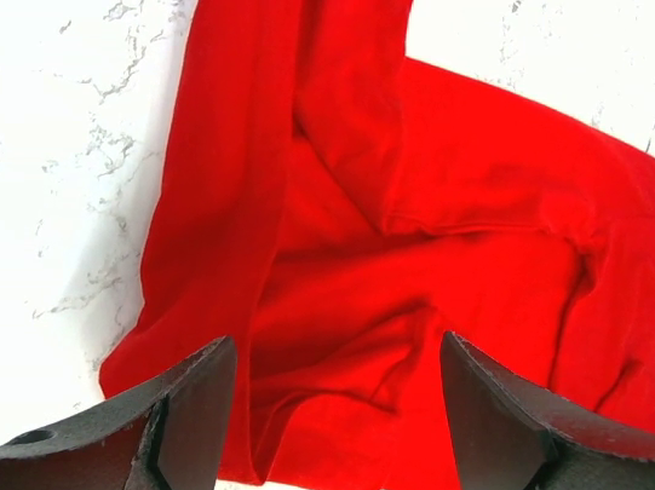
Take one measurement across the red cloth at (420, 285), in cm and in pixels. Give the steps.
Physical size ≈ 24.3 cm
Endpoints: (382, 488), (461, 77)
Size in pixels = √((461 − 382)² + (488 − 77)²) = 419 px
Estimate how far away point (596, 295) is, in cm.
36.6
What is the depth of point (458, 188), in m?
0.286
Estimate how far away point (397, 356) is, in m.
0.266
